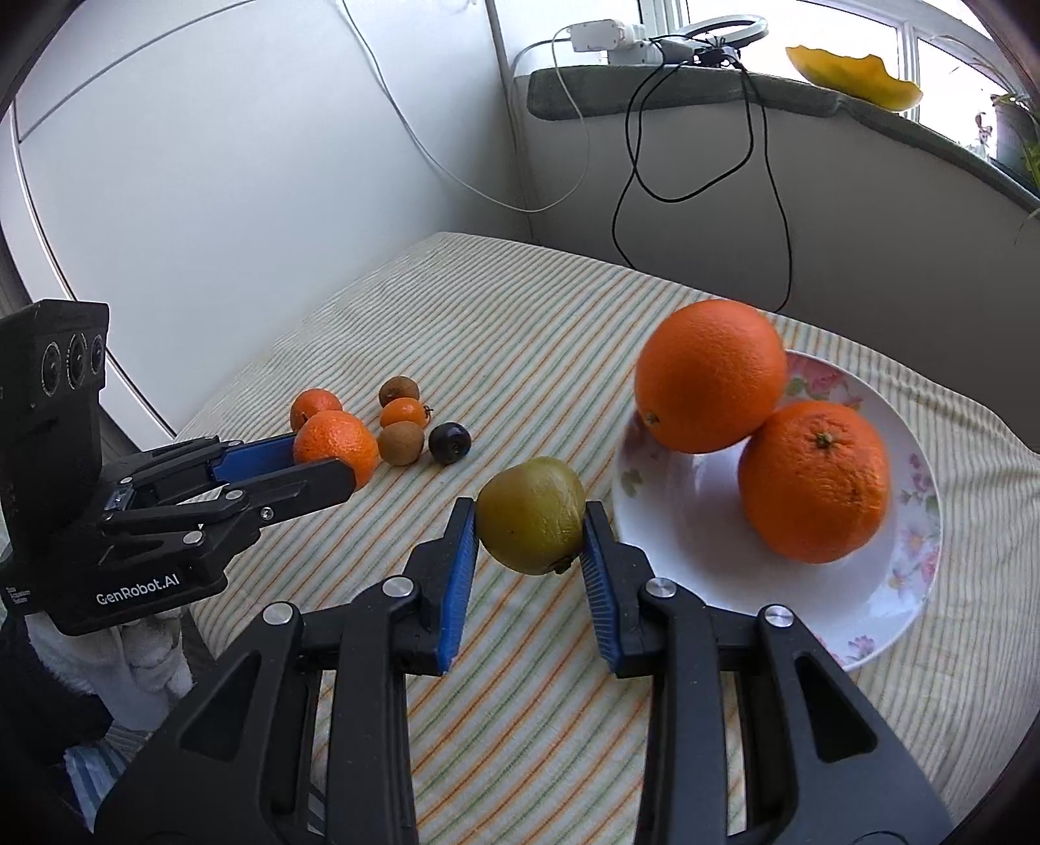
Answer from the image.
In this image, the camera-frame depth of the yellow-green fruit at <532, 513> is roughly 10 cm.
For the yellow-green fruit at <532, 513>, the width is 3 cm.
